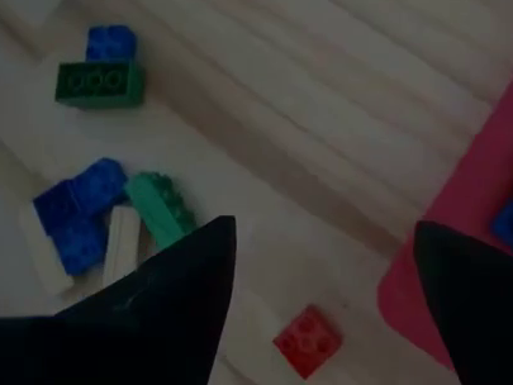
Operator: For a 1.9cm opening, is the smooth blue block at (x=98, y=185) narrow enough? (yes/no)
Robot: No.
